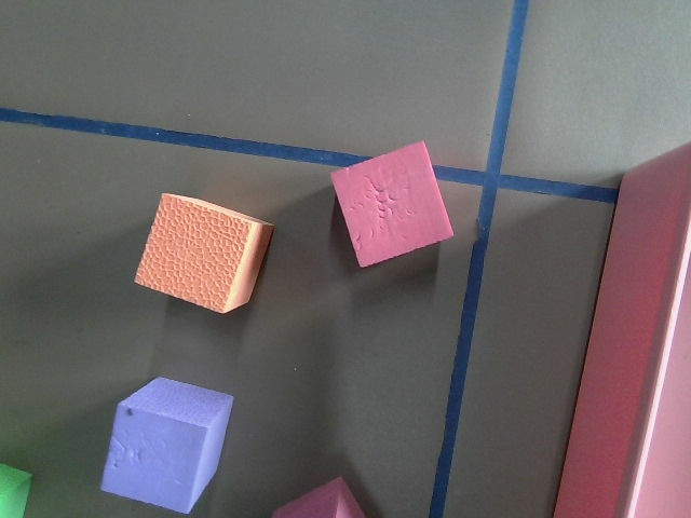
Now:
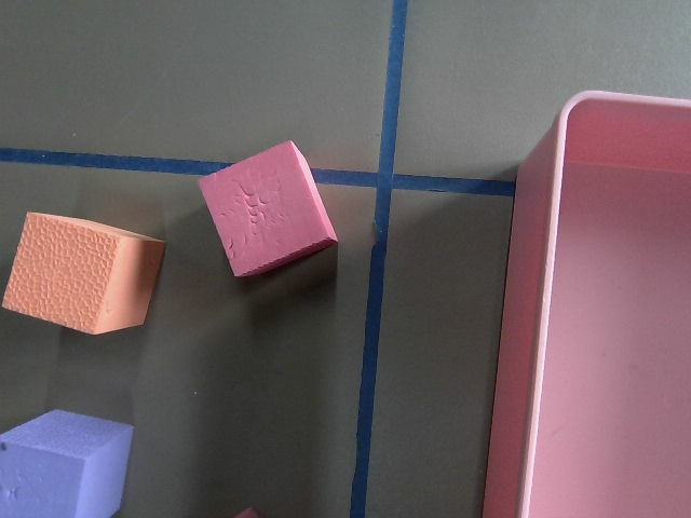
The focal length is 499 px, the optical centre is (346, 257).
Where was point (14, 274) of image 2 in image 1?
[147, 252]
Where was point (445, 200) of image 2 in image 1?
[548, 203]
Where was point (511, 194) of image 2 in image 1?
[612, 201]
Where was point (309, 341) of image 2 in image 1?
[407, 328]
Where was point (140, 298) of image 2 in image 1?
[252, 278]
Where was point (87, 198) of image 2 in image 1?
[199, 177]
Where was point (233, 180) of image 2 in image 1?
[365, 176]
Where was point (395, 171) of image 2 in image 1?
[502, 171]
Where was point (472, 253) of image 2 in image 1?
[570, 255]
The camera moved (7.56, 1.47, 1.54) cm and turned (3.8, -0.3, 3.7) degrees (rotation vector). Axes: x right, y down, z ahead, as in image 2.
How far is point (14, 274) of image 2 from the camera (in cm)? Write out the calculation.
Match in image 1: (147, 252)
Lens distortion: small
Without the rotation = (147, 252) rotated by (-3.8, 0.3, -3.7) degrees = (151, 298)
Disparity in x = 151 - 14 = 137 px
Pixels from centre = 151 - 346 = -195 px
Depth = (focal length · move right - pixels from centre · move ahead) / disparity = (499 · 7.56 - (-195) · 1.54) / 137 = (3772.44 - (-300.3)) / 137 = 4072.74 / 137 = 29.7 cm
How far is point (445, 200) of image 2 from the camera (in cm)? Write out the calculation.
Match in image 1: (548, 203)
Lens distortion: small
Without the rotation = (548, 203) rotated by (-3.8, 0.3, -3.7) degrees = (547, 223)
Disparity in x = 547 - 445 = 102 px
Pixels from centre = 547 - 346 = 201 px
Depth = (focal length · move right - pixels from centre · move ahead) / disparity = (499 · 7.56 - 201 · 1.54) / 102 = (3772.44 - 309.54) / 102 = 3462.9 / 102 = 34.0 cm
